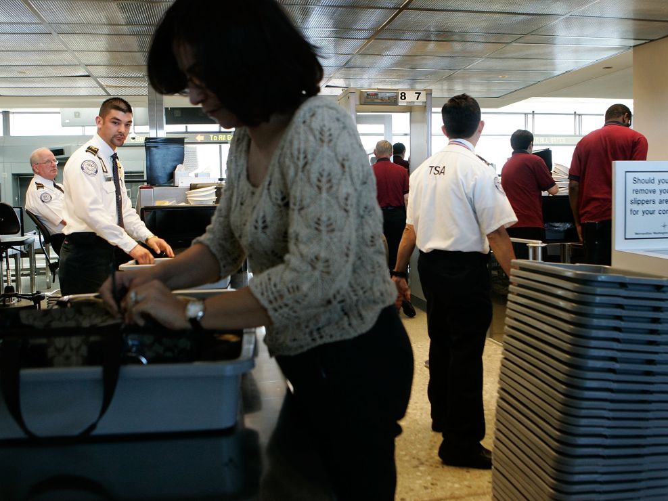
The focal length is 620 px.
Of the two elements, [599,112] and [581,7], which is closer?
[581,7]

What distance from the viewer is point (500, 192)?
2.44 metres

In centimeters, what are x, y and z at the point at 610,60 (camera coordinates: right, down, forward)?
(342, -235, 758)

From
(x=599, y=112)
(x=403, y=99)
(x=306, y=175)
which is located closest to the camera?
(x=306, y=175)

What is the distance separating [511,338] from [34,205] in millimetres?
5184

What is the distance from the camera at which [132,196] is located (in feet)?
40.5

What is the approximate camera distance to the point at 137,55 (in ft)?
22.8

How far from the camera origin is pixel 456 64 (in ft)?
25.2

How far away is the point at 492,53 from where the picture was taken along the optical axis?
23.2ft

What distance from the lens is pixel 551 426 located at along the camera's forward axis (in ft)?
4.95

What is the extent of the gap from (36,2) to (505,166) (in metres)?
4.04

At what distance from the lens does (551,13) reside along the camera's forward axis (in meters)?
5.47

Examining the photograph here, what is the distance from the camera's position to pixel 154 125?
6907 mm

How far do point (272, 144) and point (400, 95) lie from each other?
18.9 ft

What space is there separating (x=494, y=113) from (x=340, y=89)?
6574 millimetres

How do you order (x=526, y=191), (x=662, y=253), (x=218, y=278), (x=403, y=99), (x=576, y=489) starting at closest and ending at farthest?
(x=218, y=278), (x=576, y=489), (x=662, y=253), (x=526, y=191), (x=403, y=99)

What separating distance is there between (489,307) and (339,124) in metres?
1.77

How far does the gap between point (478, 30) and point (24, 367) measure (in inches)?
237

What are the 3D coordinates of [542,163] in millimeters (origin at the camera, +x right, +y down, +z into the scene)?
(1624, -678, 4787)

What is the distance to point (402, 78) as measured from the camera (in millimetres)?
8636

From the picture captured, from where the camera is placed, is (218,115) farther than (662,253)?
No

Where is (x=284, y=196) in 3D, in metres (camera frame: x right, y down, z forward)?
(-0.07, -0.08, 0.87)
